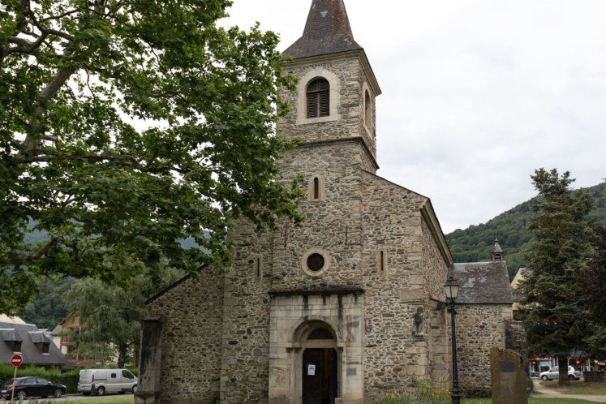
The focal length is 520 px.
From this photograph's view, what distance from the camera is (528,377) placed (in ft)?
90.9

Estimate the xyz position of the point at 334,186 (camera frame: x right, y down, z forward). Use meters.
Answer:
(1.26, -0.60, 20.49)

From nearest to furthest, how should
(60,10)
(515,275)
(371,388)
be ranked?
(60,10) → (371,388) → (515,275)

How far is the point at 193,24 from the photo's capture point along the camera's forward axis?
1358 cm

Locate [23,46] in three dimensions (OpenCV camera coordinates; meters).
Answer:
(-6.44, -3.58, 12.17)

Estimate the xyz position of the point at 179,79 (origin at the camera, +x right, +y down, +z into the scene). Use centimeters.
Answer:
(-316, -317, 1343)

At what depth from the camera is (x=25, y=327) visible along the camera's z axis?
49239 mm

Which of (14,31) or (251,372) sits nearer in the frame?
(14,31)

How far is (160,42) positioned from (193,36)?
83 cm

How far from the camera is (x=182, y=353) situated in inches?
835

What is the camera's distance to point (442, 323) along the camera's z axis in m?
20.7

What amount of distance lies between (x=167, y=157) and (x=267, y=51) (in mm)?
4243

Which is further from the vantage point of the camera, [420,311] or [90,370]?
[90,370]

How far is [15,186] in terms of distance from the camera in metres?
10.3

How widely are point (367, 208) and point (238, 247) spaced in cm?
550

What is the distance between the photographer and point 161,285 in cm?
3754

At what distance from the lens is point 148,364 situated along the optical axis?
68.5 ft

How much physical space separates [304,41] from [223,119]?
36.5ft

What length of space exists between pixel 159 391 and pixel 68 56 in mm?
14494

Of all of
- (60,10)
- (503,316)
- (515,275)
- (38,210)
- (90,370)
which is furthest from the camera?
(515,275)

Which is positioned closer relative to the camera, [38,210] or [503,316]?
[38,210]

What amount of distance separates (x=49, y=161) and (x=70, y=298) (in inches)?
1263

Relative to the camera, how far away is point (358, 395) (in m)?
18.1
